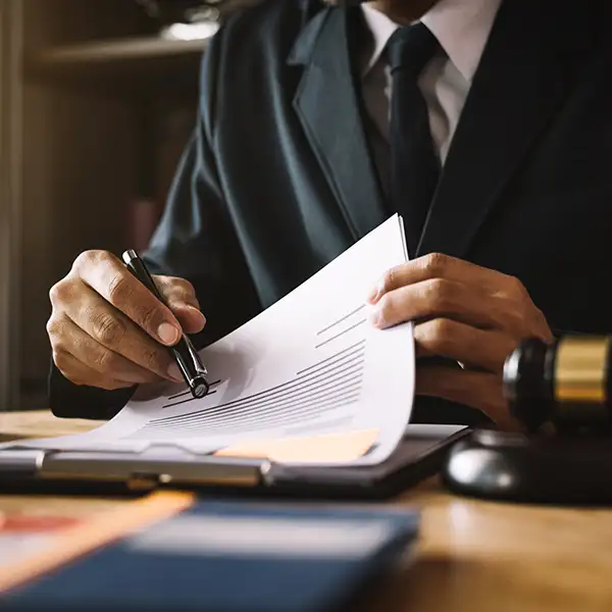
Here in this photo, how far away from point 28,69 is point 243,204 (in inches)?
40.6

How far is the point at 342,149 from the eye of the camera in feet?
4.13

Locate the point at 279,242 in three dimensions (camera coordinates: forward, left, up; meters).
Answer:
(1.32, 0.03, 0.09)

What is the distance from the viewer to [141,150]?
2301 millimetres

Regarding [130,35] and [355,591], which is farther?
[130,35]

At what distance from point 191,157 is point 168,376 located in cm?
66

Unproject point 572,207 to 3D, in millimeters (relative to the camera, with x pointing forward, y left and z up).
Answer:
(1172, -319, 118)

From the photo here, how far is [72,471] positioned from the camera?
56cm

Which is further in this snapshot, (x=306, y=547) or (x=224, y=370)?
(x=224, y=370)

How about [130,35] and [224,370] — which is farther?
[130,35]

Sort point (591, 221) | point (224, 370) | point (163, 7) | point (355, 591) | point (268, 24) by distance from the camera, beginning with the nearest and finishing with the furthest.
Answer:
point (355, 591) < point (224, 370) < point (591, 221) < point (268, 24) < point (163, 7)

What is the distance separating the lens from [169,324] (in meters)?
0.84

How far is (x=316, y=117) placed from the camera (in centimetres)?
131

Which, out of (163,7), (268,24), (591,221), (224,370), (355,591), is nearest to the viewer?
(355,591)

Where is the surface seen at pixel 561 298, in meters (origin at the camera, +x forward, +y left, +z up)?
(1.18, -0.31, 0.01)

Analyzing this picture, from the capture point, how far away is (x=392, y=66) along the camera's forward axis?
1227 mm

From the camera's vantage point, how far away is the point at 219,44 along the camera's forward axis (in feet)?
4.87

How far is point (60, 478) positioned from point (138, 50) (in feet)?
5.21

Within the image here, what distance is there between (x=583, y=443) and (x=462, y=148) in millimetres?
693

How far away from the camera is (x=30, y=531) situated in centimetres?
41

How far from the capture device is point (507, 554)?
0.42 metres

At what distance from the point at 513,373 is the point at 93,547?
28 centimetres

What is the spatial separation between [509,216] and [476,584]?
848 millimetres
